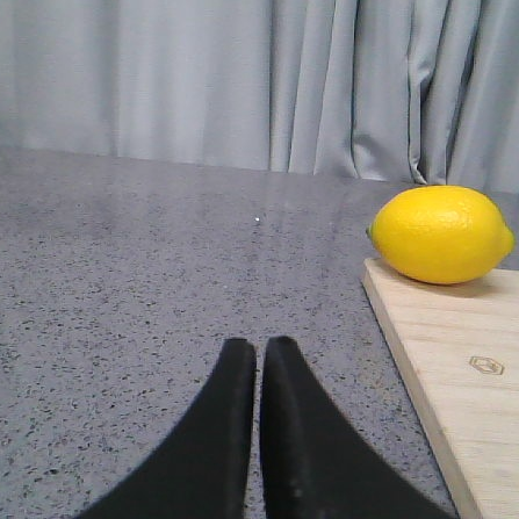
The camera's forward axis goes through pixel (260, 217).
I need the 3D location of the lemon in the camera's coordinate frame (x right, y down, z forward). What is it in millimetres? 114, 11, 361
